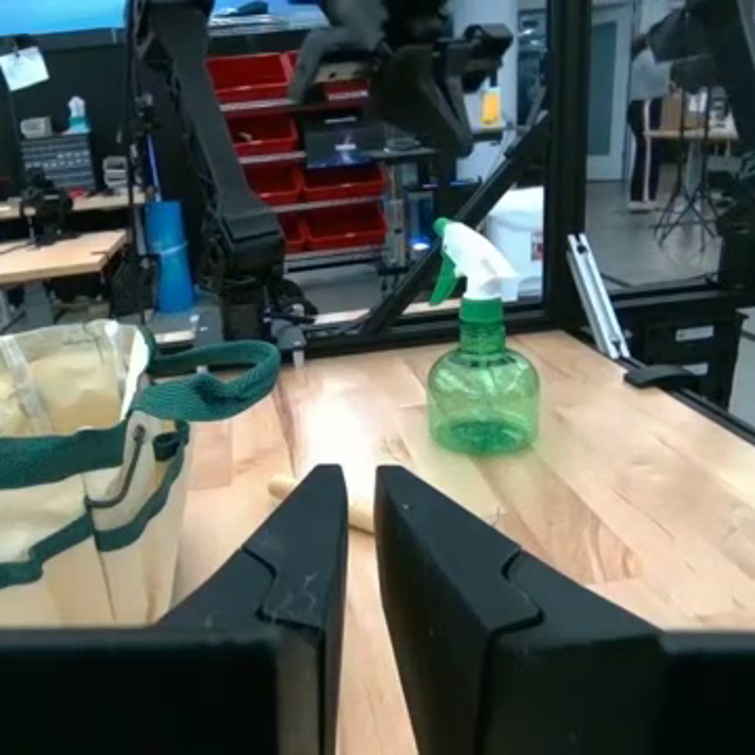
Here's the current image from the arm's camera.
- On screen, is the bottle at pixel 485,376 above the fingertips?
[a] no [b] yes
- b
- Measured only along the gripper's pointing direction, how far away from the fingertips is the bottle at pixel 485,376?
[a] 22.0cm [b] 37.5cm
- b
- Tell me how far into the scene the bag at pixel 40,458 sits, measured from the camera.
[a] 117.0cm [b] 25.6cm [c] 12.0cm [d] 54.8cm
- b
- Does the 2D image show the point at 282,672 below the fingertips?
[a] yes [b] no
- a
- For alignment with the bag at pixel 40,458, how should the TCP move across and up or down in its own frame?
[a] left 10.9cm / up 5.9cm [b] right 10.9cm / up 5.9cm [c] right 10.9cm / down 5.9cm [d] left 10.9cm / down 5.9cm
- d
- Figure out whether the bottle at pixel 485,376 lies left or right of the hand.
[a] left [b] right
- b
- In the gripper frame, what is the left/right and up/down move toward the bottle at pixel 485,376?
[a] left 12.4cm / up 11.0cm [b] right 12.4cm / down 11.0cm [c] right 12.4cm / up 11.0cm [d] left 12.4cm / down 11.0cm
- b
